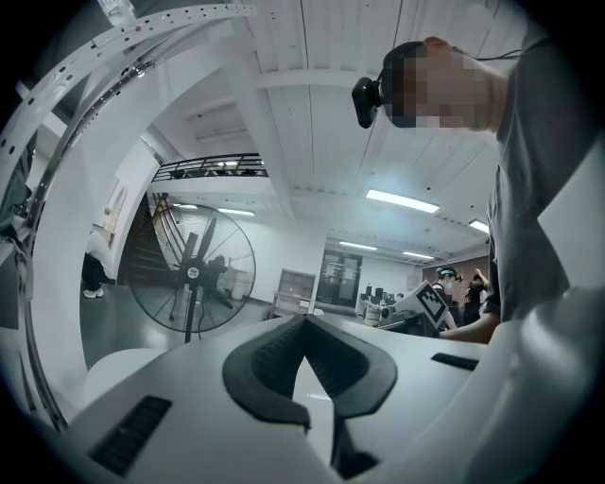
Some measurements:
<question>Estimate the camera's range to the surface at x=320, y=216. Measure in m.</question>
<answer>3.585 meters.</answer>
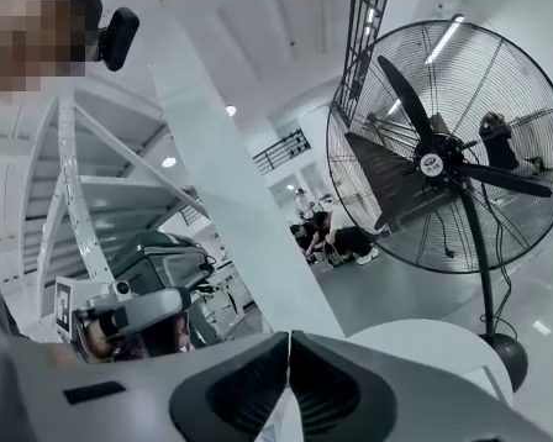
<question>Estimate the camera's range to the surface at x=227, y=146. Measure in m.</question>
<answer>0.703 meters.</answer>
